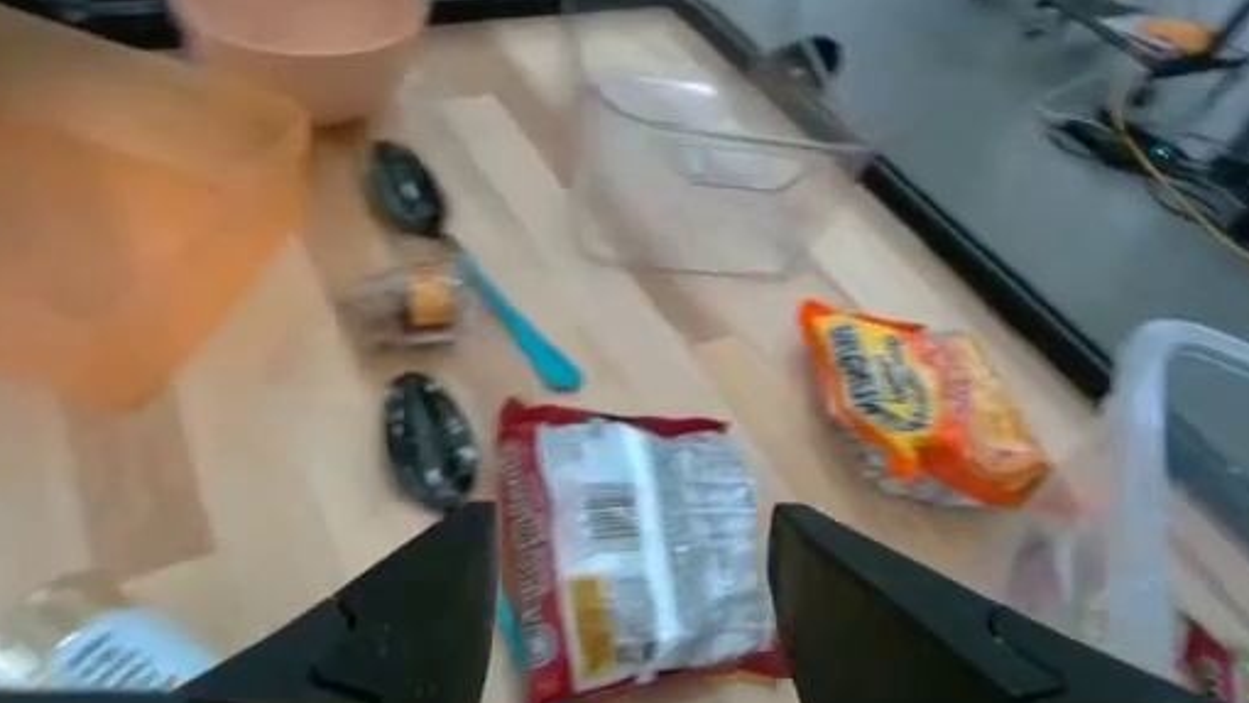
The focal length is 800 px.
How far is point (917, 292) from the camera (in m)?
0.53
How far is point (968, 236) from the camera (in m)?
0.55
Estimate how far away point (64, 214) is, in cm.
44.4
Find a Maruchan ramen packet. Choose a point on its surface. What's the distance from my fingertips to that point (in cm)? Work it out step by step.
Where the fingertips would meet: pixel (637, 534), depth ≈ 10.9 cm
Maruchan ramen packet: pixel (922, 407), depth ≈ 39.1 cm
Ahead = object depth - fingertip depth = 39.1 - 10.9 = 28.2 cm
Right of the fingertips ≈ 16.8 cm
Down from the fingertips ≈ -1.4 cm
Distance = √(ahead² + right² + down²) = √(28.2² + 16.8² + (-1.4)²) = 32.9 cm
